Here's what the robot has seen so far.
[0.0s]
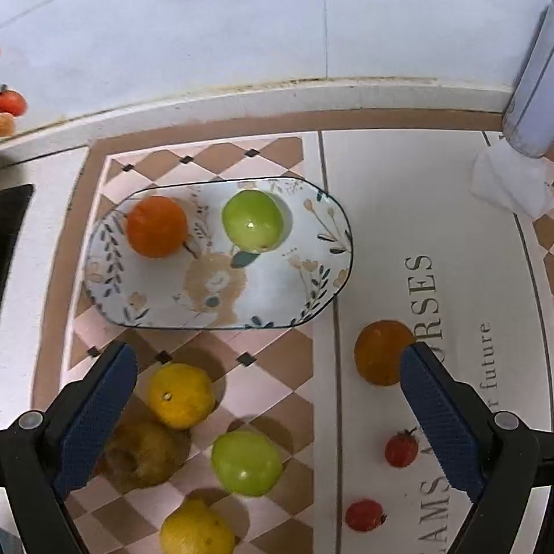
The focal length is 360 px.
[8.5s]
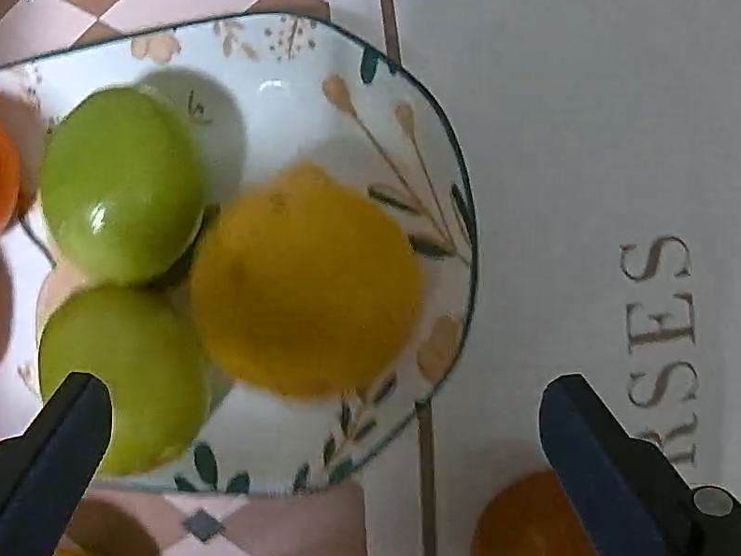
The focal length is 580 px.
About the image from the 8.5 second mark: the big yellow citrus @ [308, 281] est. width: 58 mm
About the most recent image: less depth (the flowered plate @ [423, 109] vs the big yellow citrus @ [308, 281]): The big yellow citrus
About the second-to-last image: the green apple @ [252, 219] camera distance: 321 mm
